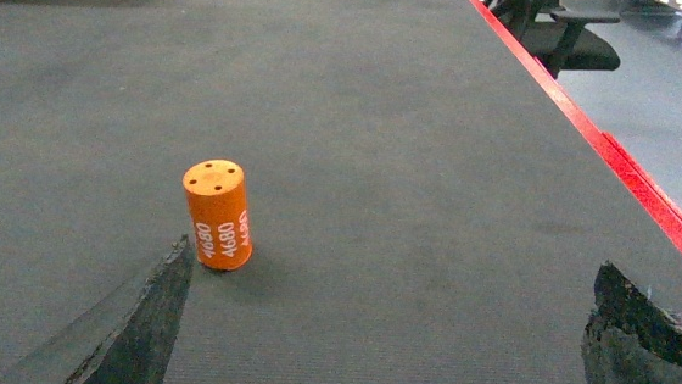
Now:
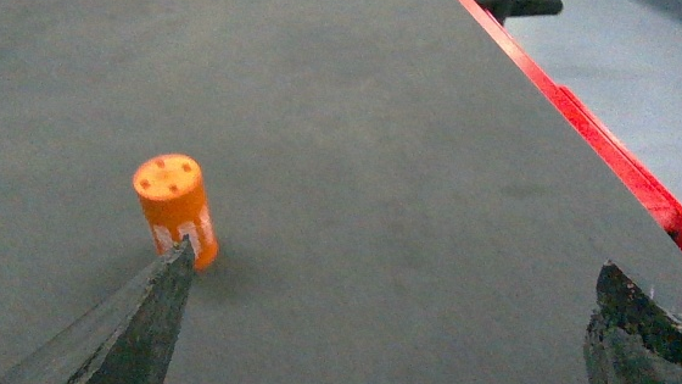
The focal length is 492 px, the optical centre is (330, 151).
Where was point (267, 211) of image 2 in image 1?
[302, 223]
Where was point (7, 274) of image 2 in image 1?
[63, 256]
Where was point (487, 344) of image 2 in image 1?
[504, 368]
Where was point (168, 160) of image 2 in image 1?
[216, 163]
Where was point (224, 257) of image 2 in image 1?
[257, 260]
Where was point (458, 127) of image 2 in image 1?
[495, 163]
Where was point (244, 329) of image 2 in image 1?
[269, 327]
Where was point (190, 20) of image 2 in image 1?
[248, 48]
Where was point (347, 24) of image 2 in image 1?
[396, 62]
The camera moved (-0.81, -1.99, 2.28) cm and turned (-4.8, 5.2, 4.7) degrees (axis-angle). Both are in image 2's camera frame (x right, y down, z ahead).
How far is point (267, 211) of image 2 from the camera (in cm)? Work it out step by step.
Match in image 1: (302, 223)
Lens distortion: small
Corrected for the turn = (302, 223) rotated by (4.8, -5.2, -4.7) degrees = (262, 186)
Parallax in y = 186 - 211 = -25 px
Pixels from centre = 186 - 151 = 35 px
Depth = (focal length * move down - pixels from centre * move ahead) / parallax = (492 * (-1.99) - 35 * 2.28) / (-25) = (-979.08 - 79.8) / (-25) = -1058.88 / (-25) = 42.4 cm
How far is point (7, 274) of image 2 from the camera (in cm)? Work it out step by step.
Match in image 1: (63, 256)
Lens distortion: small
Corrected for the turn = (63, 256) rotated by (4.8, -5.2, -4.7) degrees = (16, 242)
Parallax in y = 242 - 274 = -32 px
Pixels from centre = 242 - 151 = 91 px
Depth = (focal length * move down - pixels from centre * move ahead) / parallax = (492 * (-1.99) - 91 * 2.28) / (-32) = (-979.08 - 207.48) / (-32) = -1186.56 / (-32) = 37.1 cm
